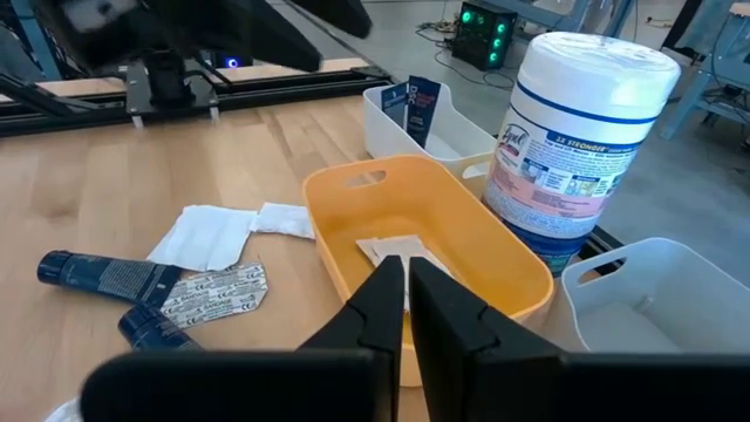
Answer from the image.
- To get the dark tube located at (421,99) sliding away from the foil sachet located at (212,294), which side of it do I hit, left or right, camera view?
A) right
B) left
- B
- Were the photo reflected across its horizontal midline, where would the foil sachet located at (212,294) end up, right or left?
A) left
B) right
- A
